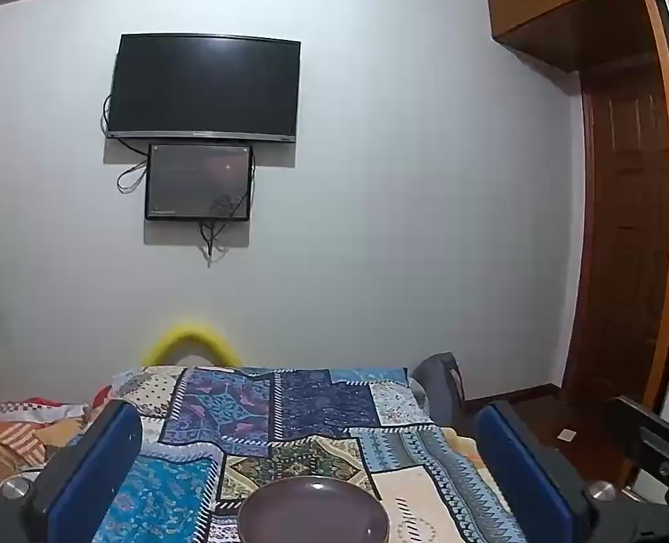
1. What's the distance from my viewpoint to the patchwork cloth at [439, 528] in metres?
Around 0.46 meters.
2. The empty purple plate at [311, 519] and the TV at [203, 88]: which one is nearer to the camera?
That would be the empty purple plate.
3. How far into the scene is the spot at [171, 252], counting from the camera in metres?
Maybe 1.45 meters.
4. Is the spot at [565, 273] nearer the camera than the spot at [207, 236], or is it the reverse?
the spot at [207, 236]
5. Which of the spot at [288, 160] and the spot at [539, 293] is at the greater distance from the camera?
The spot at [539, 293], it's more distant.
